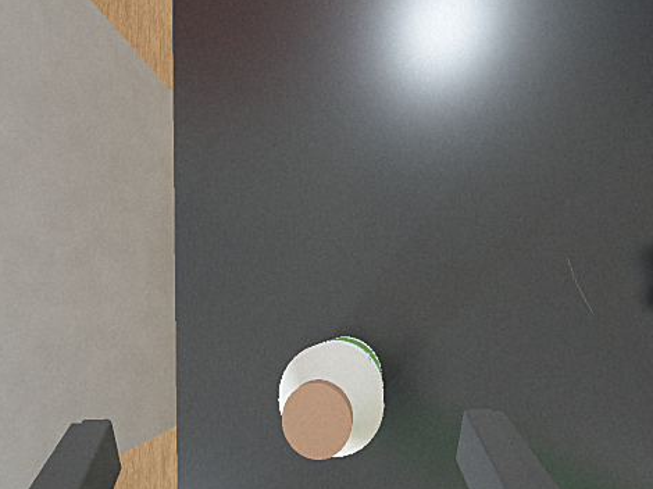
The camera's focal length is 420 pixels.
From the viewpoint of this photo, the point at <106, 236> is 86 cm away.
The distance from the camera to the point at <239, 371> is 38 cm.
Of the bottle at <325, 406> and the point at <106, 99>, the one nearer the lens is the bottle at <325, 406>.
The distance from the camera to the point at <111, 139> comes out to 91 cm.
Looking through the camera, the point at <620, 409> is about 34 cm away.
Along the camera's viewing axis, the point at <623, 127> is 38 cm out.
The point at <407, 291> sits 37 cm from the camera.
